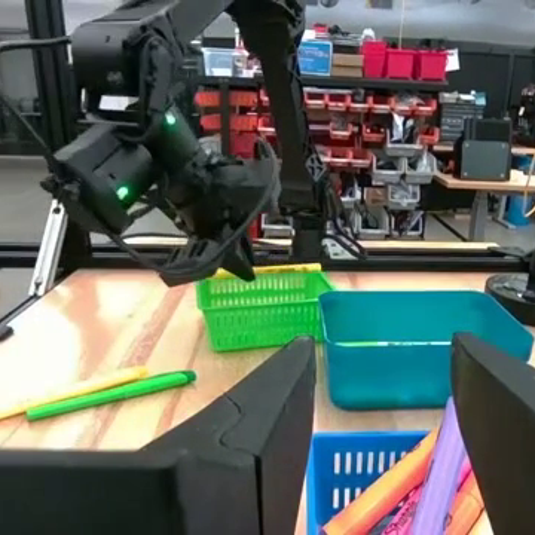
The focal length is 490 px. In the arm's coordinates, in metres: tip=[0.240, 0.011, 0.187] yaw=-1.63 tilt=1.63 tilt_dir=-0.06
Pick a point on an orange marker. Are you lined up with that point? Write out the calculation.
Orange marker: pixel (413, 468)
Going straight down, the gripper lands: below the image
Offset right in the image ≈ 0.038 m
Offset up in the image ≈ 0.133 m
Image right, in the arm's axes = (cos(yaw), sin(yaw)) = (cos(-1.63), sin(-1.63)) = (-0.059, -0.998)
Image up, in the arm's axes = (-sin(yaw), cos(yaw)) = (0.998, -0.059)
Move = offset right × image right + offset up × image up = 0.038 × (-0.059, -0.998) + 0.133 × (0.998, -0.059) = (0.130, -0.046) m
Target = tip + move = (0.240, 0.011) + (0.130, -0.046) = (0.370, -0.035) m
Distance to move = √(0.130² + (-0.046)²) = 0.138 m
Lined up (within 0.02 m)? 0.138 ≥ 0.02, so no
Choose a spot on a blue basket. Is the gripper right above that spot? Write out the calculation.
Blue basket: pixel (391, 329)
Going straight down, the gripper lands: below the image
Offset right in the image ≈ 0.055 m
Offset up in the image ≈ 0.377 m
Image right, in the arm's axes = (cos(yaw), sin(yaw)) = (cos(-1.63), sin(-1.63)) = (-0.059, -0.998)
Image up, in the arm's axes = (-sin(yaw), cos(yaw)) = (0.998, -0.059)
Move = offset right × image right + offset up × image up = 0.055 × (-0.059, -0.998) + 0.377 × (0.998, -0.059) = (0.373, -0.077) m
Target = tip + move = (0.240, 0.011) + (0.373, -0.077) = (0.613, -0.066) m
Distance to move = √(0.373² + (-0.077)²) = 0.381 m
Lined up (within 0.02 m)? 0.381 ≥ 0.02, so no
